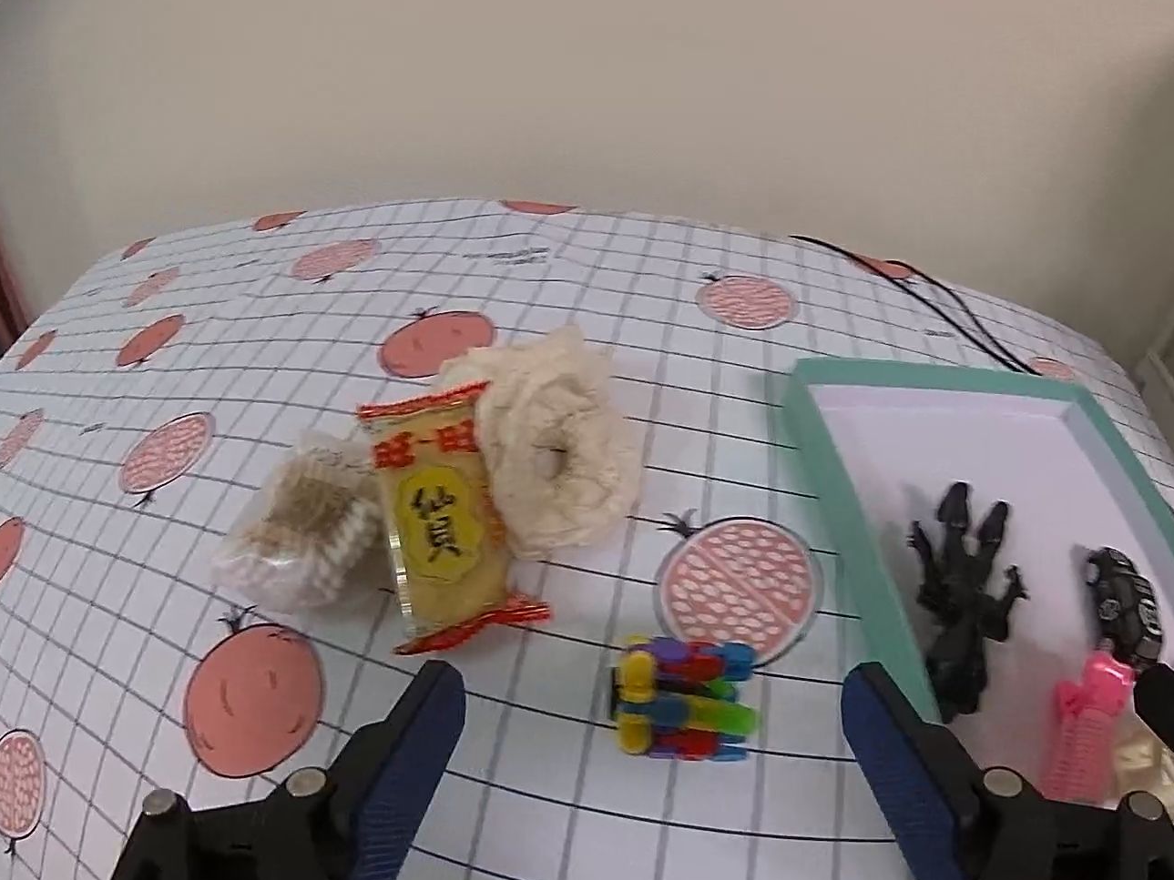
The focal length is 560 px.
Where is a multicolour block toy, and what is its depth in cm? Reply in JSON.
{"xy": [675, 692], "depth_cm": 15.7}
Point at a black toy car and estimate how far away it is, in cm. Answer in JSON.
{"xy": [1125, 602], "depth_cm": 18.9}
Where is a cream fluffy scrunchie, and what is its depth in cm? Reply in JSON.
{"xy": [543, 401], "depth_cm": 20.4}
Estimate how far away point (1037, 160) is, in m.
0.33
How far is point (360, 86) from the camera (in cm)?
36.3
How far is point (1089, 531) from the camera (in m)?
0.24
